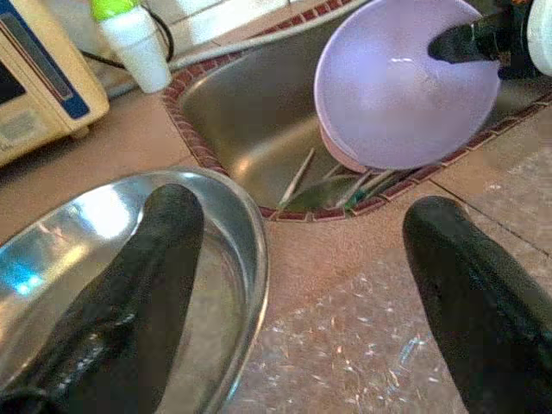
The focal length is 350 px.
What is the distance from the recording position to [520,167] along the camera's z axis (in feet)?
0.598

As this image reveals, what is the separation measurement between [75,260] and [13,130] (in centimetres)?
17.1

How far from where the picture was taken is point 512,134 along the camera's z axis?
0.664ft

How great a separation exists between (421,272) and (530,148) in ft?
0.494

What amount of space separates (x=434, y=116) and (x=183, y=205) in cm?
27.1

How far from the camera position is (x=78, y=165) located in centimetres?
31.7

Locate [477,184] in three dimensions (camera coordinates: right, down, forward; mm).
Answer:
(106, -13, 183)

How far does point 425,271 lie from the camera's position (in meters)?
0.088

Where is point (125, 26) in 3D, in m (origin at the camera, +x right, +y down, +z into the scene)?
(-0.152, -0.183, 0.344)

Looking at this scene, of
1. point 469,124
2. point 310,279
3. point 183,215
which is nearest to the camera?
point 183,215

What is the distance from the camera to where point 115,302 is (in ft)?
0.201

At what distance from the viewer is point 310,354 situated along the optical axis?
0.467 feet

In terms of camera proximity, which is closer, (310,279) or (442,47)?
(310,279)

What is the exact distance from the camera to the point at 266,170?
1.521ft

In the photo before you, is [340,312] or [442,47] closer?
[340,312]

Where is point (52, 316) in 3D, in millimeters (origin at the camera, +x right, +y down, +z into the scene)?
(-126, 60, 194)

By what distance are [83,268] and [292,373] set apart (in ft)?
0.482

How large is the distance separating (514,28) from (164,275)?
0.817 ft

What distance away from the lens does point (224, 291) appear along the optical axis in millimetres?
175

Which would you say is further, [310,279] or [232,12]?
[232,12]

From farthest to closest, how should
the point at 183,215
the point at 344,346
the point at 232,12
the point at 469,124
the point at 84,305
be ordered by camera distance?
the point at 232,12 > the point at 469,124 > the point at 344,346 > the point at 183,215 > the point at 84,305

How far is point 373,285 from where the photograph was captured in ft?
0.516

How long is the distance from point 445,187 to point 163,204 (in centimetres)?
15.4
